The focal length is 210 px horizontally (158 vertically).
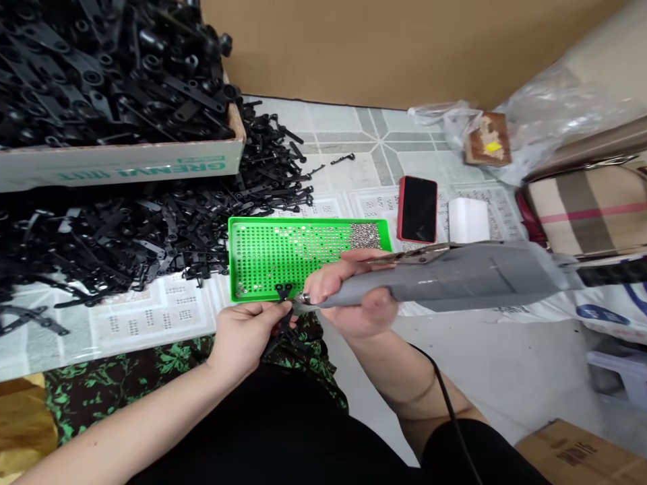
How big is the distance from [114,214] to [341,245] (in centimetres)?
29.3

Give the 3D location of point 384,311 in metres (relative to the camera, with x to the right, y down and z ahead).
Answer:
(0.038, 0.059, 0.145)

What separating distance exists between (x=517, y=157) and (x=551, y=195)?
12.3 centimetres

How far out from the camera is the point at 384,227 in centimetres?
35.8

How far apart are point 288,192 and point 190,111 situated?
0.632ft

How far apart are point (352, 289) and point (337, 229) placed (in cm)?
19.2

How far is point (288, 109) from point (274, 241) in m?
0.315

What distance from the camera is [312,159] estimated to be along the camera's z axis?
369 mm

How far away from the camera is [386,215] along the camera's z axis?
0.405m

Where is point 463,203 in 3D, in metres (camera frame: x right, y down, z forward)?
(0.256, -0.097, 0.441)

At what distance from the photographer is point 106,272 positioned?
21.1 cm

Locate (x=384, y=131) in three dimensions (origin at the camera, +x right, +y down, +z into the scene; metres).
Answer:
(0.115, -0.291, 0.443)

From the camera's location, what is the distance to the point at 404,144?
17.97 inches

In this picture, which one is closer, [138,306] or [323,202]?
[138,306]

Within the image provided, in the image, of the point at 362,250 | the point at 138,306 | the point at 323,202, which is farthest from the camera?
the point at 323,202

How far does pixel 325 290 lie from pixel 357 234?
0.203 m

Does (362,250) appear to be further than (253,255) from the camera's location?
No

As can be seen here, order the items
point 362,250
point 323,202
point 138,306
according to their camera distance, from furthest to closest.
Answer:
point 323,202
point 138,306
point 362,250

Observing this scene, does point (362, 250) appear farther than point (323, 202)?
No

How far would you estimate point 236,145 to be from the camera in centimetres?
14.9

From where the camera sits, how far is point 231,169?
0.622 feet

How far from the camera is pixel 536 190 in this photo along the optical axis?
525 millimetres

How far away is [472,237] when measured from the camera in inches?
16.82
